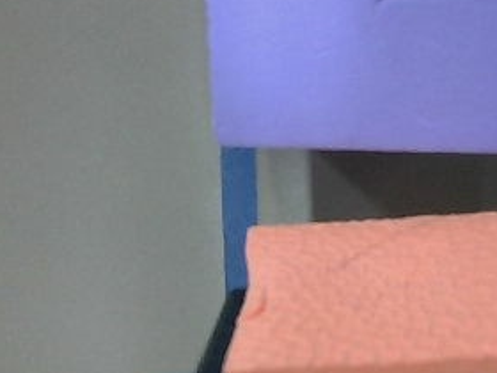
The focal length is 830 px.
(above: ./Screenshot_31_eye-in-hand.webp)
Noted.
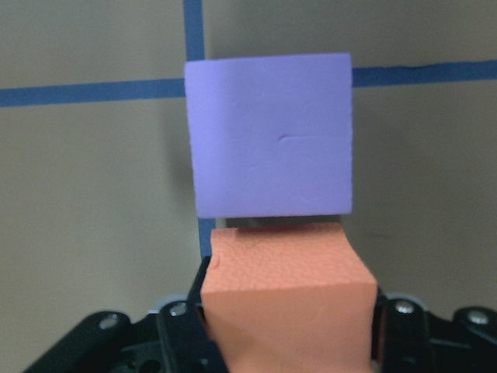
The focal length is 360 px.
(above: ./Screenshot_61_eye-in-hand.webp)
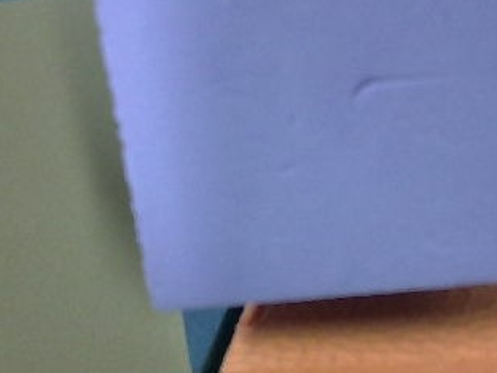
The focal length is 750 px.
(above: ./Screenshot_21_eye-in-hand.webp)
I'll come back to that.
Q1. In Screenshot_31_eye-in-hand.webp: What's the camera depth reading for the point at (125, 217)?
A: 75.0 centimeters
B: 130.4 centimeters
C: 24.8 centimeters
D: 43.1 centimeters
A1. C: 24.8 centimeters

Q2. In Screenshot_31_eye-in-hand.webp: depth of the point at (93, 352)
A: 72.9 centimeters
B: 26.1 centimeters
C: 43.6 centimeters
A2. B: 26.1 centimeters

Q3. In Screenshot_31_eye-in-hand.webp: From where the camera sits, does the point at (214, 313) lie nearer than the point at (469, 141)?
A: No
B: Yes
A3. A: No

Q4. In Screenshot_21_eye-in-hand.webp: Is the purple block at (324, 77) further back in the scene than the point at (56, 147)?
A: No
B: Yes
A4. A: No

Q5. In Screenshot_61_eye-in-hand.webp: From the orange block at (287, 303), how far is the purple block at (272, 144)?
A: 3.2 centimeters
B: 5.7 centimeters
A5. B: 5.7 centimeters

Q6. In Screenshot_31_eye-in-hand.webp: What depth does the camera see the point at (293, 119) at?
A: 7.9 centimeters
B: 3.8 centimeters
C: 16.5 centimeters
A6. C: 16.5 centimeters

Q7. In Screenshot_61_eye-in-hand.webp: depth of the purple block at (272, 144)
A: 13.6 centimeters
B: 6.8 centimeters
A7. A: 13.6 centimeters

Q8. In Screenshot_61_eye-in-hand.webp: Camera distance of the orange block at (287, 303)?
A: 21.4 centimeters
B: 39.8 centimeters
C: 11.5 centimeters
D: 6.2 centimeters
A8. C: 11.5 centimeters

